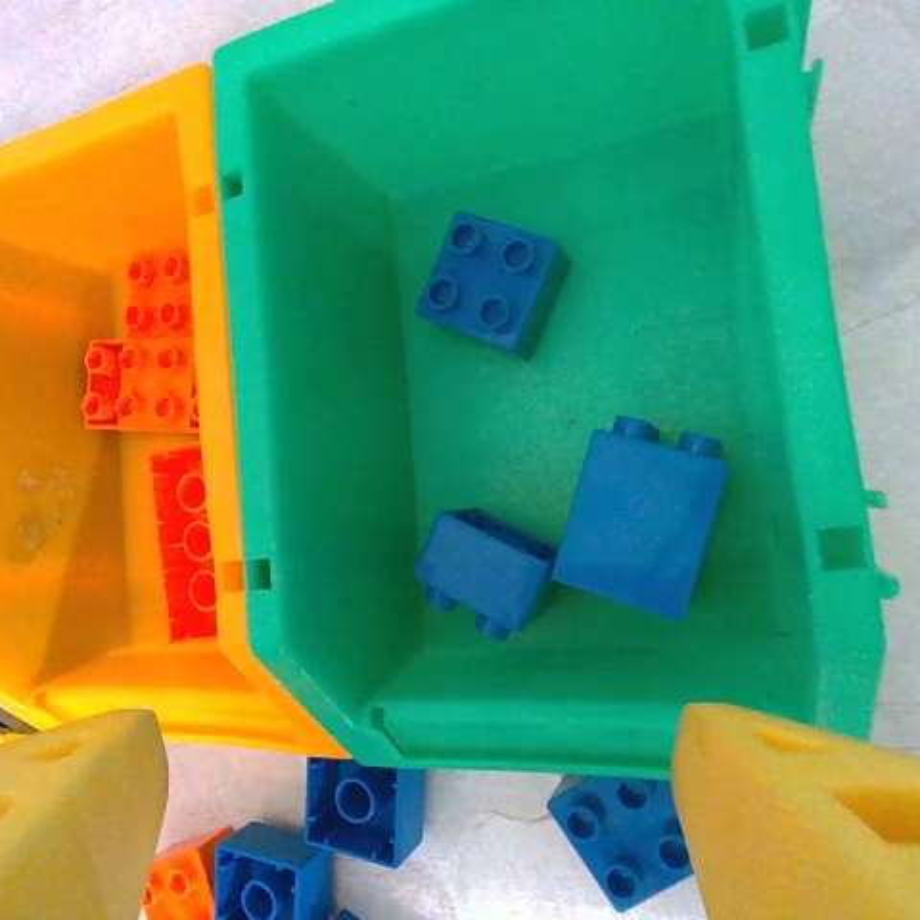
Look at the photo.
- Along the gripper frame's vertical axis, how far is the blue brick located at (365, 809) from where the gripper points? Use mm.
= down: 118
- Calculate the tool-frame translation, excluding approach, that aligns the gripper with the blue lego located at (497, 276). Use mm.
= right: 23 and up: 27
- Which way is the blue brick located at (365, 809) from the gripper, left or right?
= left
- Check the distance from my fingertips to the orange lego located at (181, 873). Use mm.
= 197
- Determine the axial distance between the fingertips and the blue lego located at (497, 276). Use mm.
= 139
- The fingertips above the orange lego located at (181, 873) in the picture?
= yes
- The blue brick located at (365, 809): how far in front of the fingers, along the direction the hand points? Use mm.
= 86
